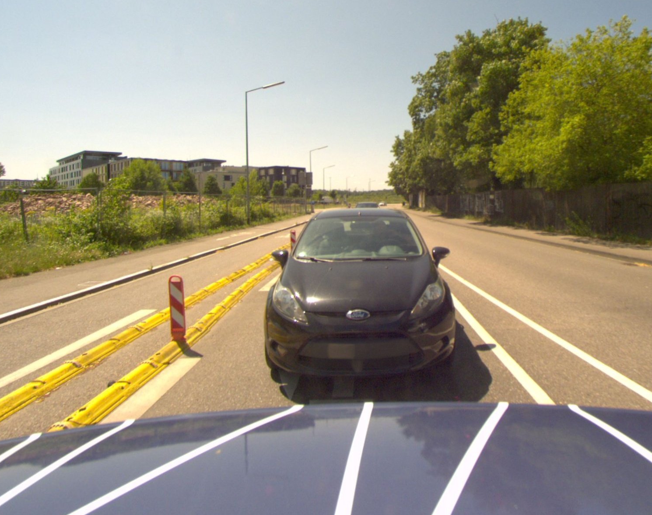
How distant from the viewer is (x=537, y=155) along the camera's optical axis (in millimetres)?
13081

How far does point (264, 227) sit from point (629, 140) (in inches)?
789

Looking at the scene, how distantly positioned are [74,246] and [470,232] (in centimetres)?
1676

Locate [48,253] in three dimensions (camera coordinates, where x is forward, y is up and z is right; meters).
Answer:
(12.26, 0.23, -7.70)

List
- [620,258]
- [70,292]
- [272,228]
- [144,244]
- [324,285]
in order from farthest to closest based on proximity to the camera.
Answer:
1. [272,228]
2. [144,244]
3. [620,258]
4. [70,292]
5. [324,285]

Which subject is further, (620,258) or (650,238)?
(650,238)

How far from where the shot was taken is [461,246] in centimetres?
1396

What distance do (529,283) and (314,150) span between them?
1855 inches

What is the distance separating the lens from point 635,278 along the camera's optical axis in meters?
8.28

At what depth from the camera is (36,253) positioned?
12.6 metres

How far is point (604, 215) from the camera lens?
45.9 ft

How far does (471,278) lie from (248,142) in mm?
19360

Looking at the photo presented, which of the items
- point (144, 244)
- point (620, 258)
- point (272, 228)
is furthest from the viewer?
point (272, 228)

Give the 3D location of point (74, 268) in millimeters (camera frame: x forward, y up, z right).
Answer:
(10826, -185, -6160)

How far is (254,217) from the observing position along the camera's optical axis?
91.6 ft

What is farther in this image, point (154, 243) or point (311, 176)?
point (311, 176)

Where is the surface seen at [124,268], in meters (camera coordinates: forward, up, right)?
(10.90, -0.20, -5.01)

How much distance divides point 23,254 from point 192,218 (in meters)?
7.30

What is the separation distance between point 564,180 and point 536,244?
2.67 m

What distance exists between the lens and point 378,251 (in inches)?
195

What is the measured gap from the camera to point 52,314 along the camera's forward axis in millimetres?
6959

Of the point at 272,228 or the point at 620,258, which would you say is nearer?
the point at 620,258

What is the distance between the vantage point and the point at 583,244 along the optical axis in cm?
1302
